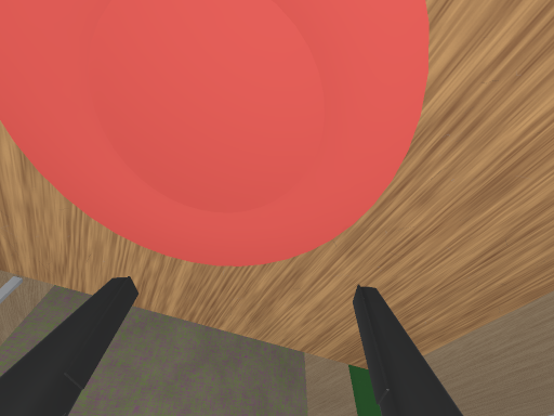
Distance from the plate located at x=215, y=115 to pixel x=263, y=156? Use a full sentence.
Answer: From pixel x=263, y=156 to the plate located at x=215, y=115 it is 0.040 meters.
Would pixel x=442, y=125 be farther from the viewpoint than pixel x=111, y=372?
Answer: No
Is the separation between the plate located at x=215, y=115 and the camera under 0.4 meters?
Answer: Yes
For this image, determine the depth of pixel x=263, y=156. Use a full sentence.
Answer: Pixel x=263, y=156 is at a depth of 0.171 meters.
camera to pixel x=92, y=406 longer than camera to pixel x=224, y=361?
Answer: No
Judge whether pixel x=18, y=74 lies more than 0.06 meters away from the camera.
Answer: Yes
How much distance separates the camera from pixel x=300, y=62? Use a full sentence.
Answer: In camera coordinates, pixel x=300, y=62 has a depth of 0.137 meters.
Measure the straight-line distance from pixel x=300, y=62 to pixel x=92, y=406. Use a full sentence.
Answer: The segment joining pixel x=300, y=62 and pixel x=92, y=406 has a length of 0.570 meters.
